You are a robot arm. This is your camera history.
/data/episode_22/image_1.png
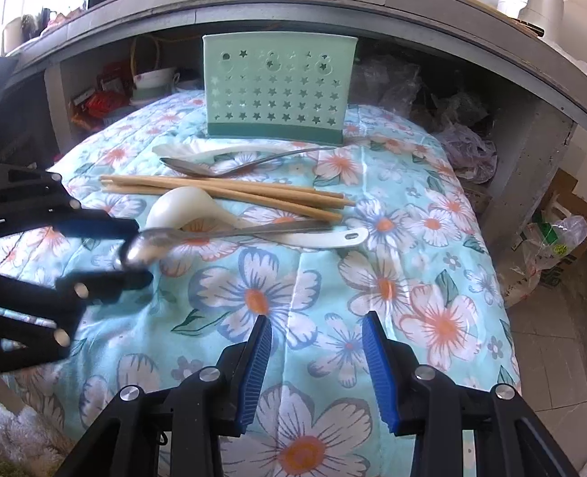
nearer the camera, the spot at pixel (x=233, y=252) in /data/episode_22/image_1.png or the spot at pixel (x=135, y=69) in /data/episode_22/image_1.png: The spot at pixel (x=233, y=252) in /data/episode_22/image_1.png
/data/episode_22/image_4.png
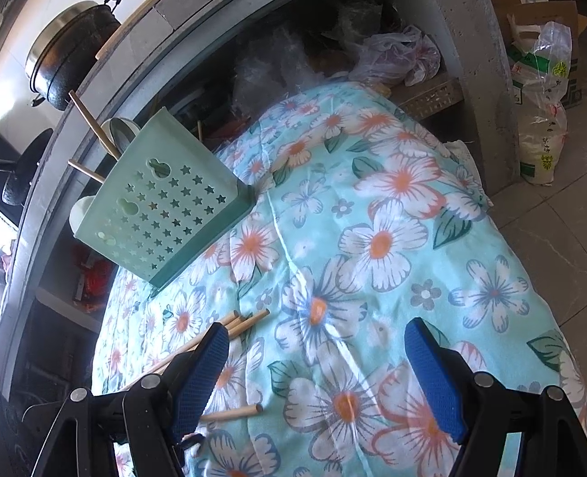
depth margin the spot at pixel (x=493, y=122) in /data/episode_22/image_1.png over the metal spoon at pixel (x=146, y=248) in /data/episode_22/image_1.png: 39.6 cm
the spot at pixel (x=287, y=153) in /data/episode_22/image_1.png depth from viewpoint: 27.0 cm
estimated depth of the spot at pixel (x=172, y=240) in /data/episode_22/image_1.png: 17.5 cm
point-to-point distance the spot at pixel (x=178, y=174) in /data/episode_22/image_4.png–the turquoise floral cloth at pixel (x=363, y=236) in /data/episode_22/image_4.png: 18.4 cm
